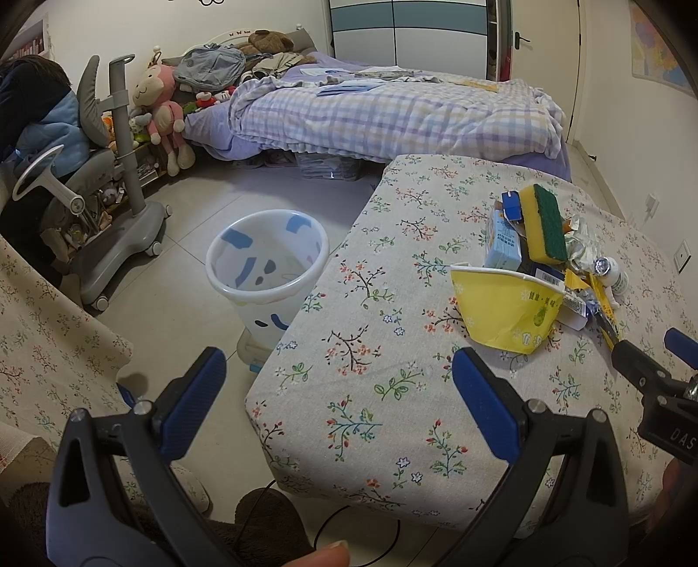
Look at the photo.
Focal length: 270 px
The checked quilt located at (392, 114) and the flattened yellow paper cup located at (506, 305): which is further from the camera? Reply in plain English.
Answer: Probably the checked quilt.
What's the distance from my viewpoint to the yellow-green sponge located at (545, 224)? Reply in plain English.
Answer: Estimated at 221 mm.
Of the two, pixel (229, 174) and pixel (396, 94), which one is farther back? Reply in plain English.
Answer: Looks like pixel (229, 174).
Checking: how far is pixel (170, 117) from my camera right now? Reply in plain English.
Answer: It's roughly 1092 mm from the lens.
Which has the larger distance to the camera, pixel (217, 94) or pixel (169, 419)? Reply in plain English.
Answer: That would be pixel (217, 94).
